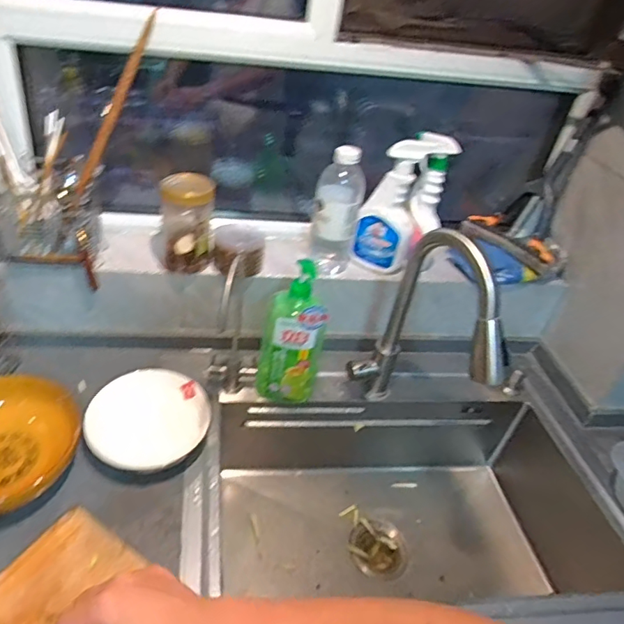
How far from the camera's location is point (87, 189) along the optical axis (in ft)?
2.587

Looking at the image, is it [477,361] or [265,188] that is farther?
[265,188]

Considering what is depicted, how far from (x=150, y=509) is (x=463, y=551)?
617 mm

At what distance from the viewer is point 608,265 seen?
1005mm

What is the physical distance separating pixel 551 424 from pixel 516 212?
0.457 meters

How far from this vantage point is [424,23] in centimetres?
86.2

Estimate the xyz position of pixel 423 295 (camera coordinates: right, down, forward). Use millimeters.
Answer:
(223, -37, 1047)

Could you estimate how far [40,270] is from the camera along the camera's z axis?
0.852 metres

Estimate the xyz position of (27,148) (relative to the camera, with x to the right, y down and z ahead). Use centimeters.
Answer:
(-52.4, -30.0, 84.8)

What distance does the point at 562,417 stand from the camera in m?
1.043

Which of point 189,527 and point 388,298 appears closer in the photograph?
point 189,527

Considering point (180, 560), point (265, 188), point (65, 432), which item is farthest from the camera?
point (265, 188)

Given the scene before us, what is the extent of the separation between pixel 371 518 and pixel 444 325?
0.419m

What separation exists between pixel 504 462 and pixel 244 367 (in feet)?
2.104

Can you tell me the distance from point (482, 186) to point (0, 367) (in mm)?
1142

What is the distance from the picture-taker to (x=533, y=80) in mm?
946

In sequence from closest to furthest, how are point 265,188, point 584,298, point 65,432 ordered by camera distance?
point 65,432, point 584,298, point 265,188

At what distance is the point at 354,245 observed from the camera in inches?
39.97

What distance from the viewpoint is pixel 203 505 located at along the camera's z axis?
0.751m

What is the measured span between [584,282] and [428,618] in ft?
2.950

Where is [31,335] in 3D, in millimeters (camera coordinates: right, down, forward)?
(-531, 43, 891)

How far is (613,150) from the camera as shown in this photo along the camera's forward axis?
37.13 inches

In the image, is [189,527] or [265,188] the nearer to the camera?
[189,527]
